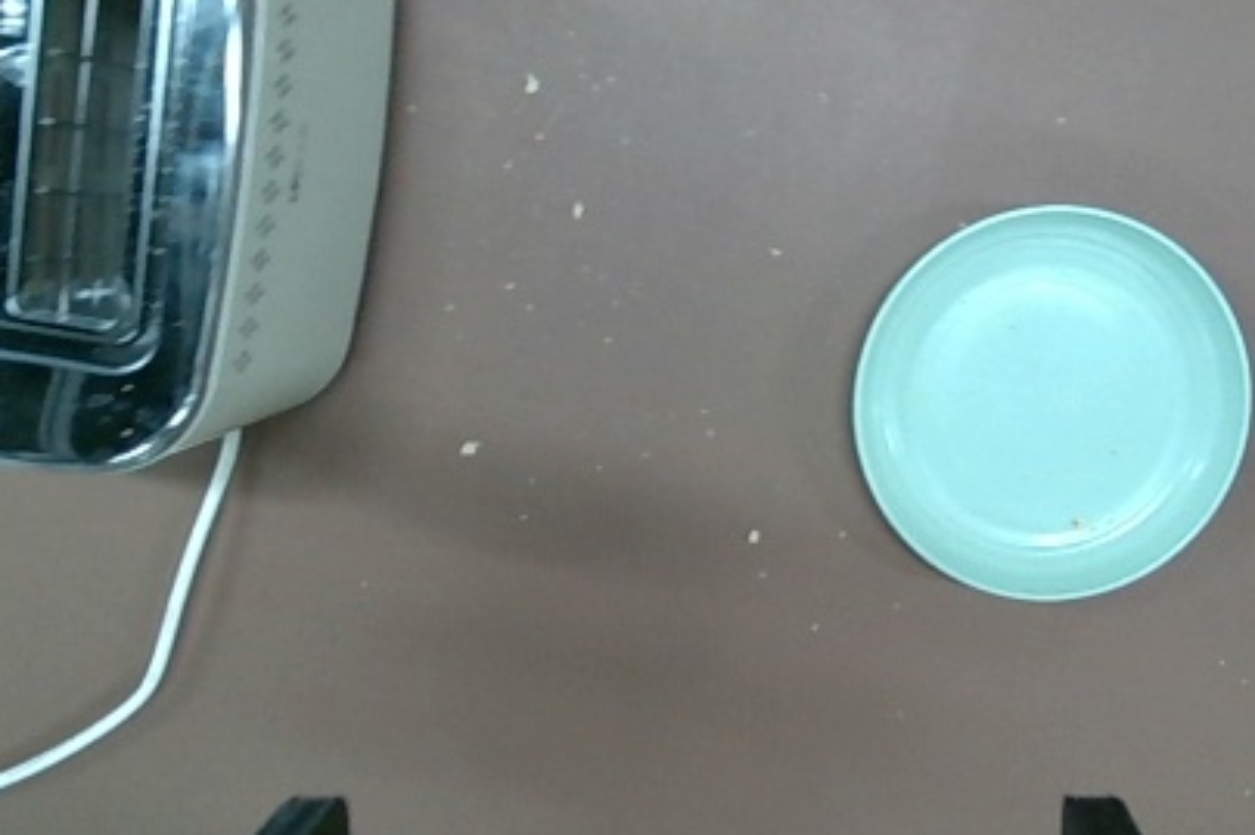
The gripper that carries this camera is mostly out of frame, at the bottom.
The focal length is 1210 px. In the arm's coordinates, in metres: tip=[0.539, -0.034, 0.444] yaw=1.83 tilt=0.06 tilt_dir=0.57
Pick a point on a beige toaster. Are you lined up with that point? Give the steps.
Beige toaster: pixel (63, 107)
Going straight down, the gripper lands at: (751, 363)
Offset right in the picture ~ -0.238 m
Offset up in the picture ~ 0.121 m
Picture right, in the arm's axes = (cos(yaw), sin(yaw)) = (cos(1.83), sin(1.83)) = (-0.256, 0.967)
Picture up, in the arm's axes = (-sin(yaw), cos(yaw)) = (-0.967, -0.256)
Move = offset right * picture right + offset up * picture up = -0.238 * (-0.256, 0.967) + 0.121 * (-0.967, -0.256) = (-0.056, -0.261) m
Goal = tip + move = (0.539, -0.034) + (-0.056, -0.261) = (0.483, -0.295) m
Distance to move = sqrt((-0.056)**2 + (-0.261)**2) = 0.267 m
Lined up (within 0.02 m)? 0.267 >= 0.02, so no
